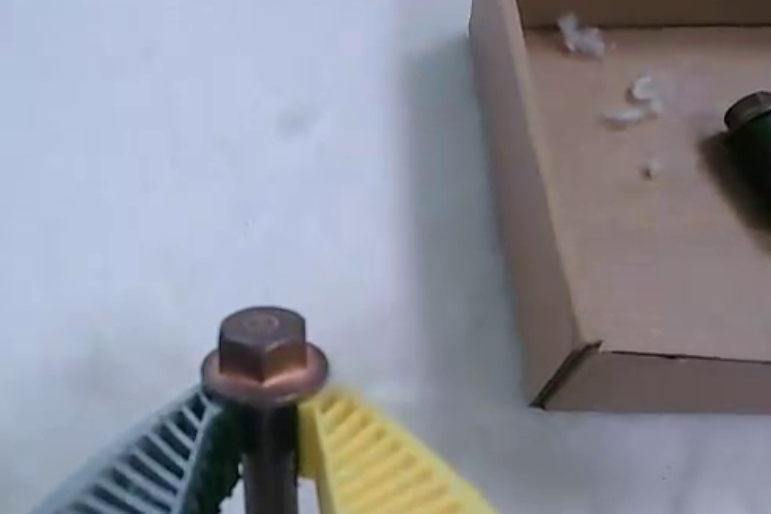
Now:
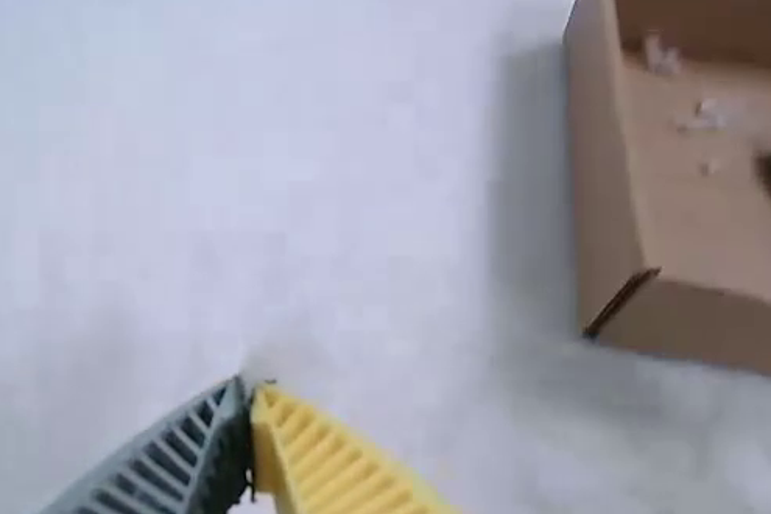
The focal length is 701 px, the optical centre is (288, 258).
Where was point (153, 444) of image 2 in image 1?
on the gripper
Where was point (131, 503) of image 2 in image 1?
on the gripper
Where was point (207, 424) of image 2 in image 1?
on the gripper
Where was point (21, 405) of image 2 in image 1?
out of view
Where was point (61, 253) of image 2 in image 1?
out of view
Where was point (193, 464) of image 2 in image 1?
on the gripper
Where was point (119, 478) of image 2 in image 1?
on the gripper
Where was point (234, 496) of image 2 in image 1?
on the gripper
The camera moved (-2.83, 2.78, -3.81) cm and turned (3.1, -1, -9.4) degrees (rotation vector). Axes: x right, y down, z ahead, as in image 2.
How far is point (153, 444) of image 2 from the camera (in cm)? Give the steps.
Match in image 1: it moves with the camera, so can't triangulate
Depth ≈ 11.2 cm
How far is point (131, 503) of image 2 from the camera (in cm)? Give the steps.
Match in image 1: it moves with the camera, so can't triangulate
Depth ≈ 9.7 cm
